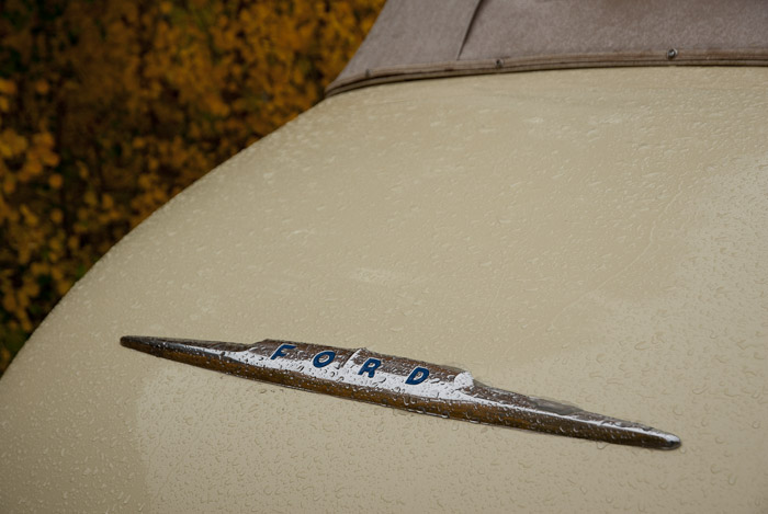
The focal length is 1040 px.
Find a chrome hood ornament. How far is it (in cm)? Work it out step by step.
Location: (397, 388)
Opposite edges: (125, 335), (678, 441)
Span in pixels = √((678 - 125)² + (441 - 335)²) = 563 px
Physical span ≈ 46.0 cm
Depth = focal length × physical span / span in pixels = 1040 × 46.0 / 563 = 85.0 cm
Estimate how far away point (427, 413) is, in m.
0.827
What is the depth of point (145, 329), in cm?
99.5
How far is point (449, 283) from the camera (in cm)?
92.8
